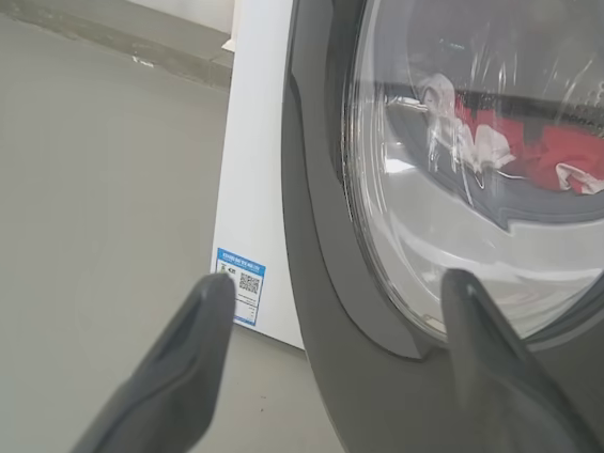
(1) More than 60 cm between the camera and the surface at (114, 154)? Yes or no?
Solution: Yes
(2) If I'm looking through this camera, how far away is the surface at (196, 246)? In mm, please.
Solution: 902
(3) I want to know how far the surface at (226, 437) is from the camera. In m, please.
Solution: 0.616
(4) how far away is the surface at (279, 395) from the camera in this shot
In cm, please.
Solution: 67.9
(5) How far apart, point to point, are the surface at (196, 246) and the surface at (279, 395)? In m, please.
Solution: 0.328
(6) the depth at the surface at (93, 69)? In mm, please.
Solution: 1432
